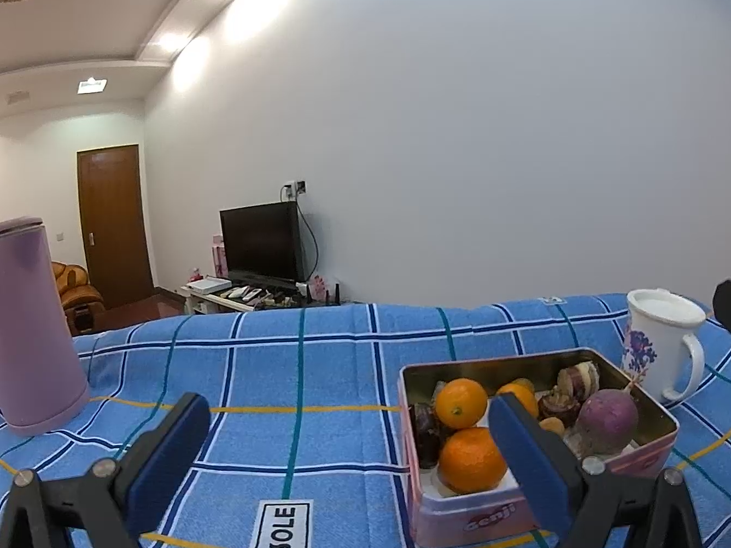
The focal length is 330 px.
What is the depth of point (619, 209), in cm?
84.2
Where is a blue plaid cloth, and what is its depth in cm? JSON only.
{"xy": [280, 374], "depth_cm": 33.0}
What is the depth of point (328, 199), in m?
1.70
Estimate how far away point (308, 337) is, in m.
0.35
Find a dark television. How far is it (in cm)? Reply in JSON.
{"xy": [262, 235], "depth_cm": 191.6}
